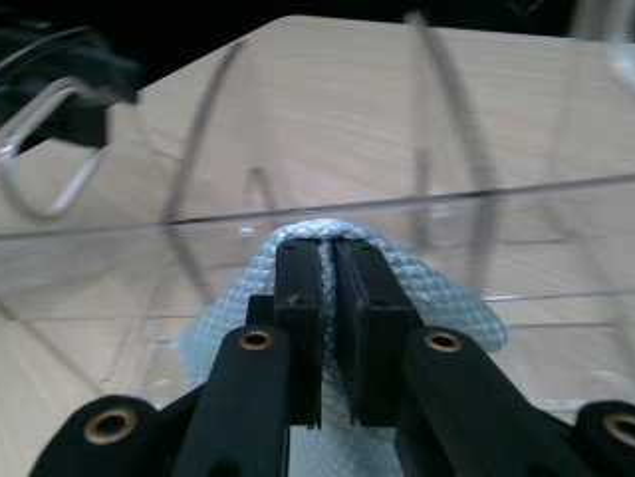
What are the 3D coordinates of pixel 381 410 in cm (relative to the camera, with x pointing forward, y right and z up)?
(7.7, 1.1, -3.0)

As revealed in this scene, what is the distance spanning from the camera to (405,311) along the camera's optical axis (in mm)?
73

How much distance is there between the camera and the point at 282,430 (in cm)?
5.1

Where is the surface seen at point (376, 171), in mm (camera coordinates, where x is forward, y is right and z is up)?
(324, 42, 49)

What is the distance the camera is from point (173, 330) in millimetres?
242

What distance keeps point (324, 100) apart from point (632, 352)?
0.32 m

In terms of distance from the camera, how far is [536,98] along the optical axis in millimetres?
365

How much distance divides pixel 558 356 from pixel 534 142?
178 millimetres

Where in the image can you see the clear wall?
[358, 199]

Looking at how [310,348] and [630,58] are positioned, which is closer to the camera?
[310,348]

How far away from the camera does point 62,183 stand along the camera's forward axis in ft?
1.26

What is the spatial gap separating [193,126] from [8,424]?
0.30 m

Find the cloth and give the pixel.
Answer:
(445, 299)

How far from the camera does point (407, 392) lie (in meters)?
0.07

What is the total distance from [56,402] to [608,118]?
40.6cm

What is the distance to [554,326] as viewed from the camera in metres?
0.21

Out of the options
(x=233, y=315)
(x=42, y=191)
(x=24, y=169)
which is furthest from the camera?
(x=24, y=169)

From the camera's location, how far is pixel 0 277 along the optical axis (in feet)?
0.44

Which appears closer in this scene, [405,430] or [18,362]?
[405,430]
